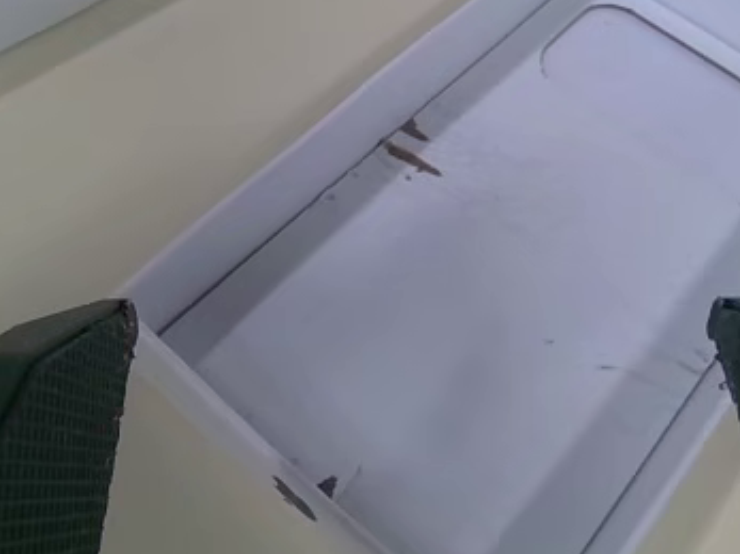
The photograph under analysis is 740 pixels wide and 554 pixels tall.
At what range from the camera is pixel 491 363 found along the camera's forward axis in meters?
0.18

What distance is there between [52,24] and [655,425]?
0.17m

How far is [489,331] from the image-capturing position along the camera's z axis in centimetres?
18.7

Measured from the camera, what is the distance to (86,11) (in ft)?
0.69

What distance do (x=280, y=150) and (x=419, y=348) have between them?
58 mm

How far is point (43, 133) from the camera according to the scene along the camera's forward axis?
19.1 centimetres

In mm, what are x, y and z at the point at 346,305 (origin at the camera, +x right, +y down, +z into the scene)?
(-5, 6, 184)

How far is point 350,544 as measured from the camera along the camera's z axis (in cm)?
14.7

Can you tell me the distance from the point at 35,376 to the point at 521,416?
12.2 cm

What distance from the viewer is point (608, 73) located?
232 millimetres

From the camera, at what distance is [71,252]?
0.577 ft

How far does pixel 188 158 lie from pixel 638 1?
0.471ft

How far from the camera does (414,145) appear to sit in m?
0.21

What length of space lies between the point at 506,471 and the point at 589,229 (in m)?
0.07

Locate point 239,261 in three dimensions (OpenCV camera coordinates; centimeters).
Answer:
(-2.9, -0.4, 18.5)

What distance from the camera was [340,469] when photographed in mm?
164

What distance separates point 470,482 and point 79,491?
0.10 meters

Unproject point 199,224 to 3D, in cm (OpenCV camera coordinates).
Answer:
(-3.5, -1.1, 17.3)
